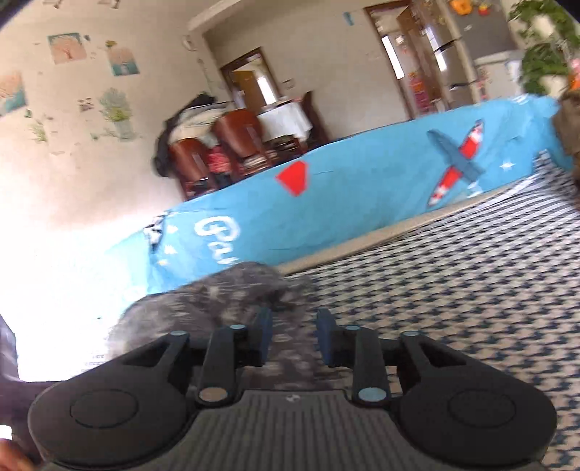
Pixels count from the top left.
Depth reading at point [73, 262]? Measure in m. about 1.12 metres
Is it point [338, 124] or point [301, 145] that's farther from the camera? point [338, 124]
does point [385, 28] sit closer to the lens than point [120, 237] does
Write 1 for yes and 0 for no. 0
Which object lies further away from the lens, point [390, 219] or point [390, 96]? point [390, 96]
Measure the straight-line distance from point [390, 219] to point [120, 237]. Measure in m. about 1.61 metres
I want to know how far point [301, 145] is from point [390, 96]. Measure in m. about 2.50 metres
